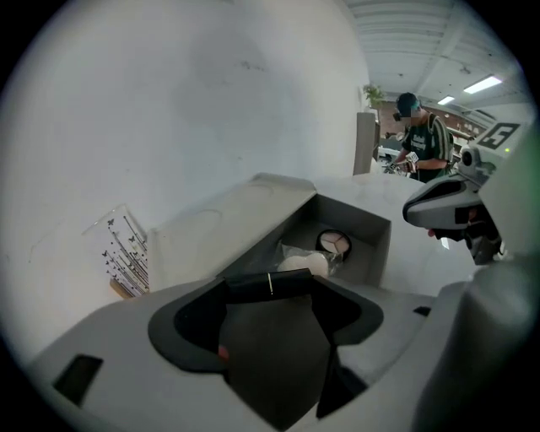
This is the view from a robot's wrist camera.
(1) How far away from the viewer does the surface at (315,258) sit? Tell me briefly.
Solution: The camera depth at the surface at (315,258) is 133 millimeters.
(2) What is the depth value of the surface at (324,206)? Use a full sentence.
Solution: The range from the camera to the surface at (324,206) is 198 millimeters.
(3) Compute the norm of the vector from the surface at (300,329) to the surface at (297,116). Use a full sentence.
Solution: In the real scene, the surface at (300,329) and the surface at (297,116) are separated by 438 millimeters, point to point.
